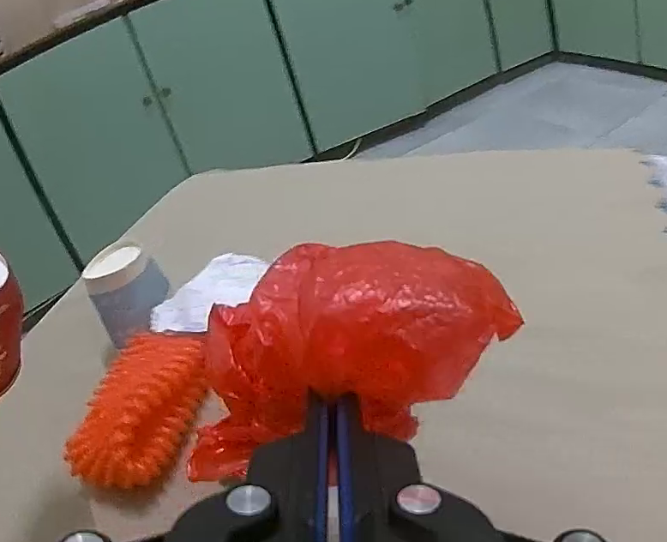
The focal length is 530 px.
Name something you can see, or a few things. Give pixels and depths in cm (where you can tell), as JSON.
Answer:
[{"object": "crumpled red bag", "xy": [372, 326], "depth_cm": 10.1}, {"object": "orange mesh", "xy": [141, 412]}, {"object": "white scrap", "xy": [209, 292]}]

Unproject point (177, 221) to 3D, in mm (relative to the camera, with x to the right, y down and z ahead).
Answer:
(-172, -54, 560)

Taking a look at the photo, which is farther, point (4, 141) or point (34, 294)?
point (34, 294)

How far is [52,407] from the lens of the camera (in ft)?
1.168

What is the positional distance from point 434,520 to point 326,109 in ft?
5.766

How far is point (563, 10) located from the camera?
2004 millimetres

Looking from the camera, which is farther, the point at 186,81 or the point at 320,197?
the point at 186,81

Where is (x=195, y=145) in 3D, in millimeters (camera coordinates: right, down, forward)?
(-425, -388, 1556)

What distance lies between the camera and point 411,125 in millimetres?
1932

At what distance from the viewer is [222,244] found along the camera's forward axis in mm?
487

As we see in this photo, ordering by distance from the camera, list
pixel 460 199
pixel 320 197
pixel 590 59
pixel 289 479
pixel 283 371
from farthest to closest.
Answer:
pixel 590 59, pixel 320 197, pixel 460 199, pixel 283 371, pixel 289 479

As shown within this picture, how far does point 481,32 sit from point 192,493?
2.090 m

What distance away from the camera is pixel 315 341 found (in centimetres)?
10.6

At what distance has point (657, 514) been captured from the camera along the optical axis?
0.601 ft

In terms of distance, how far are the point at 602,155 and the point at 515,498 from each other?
1.139ft

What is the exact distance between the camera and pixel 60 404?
35.7 cm

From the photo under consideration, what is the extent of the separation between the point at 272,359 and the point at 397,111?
1875mm

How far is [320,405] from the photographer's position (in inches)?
4.04
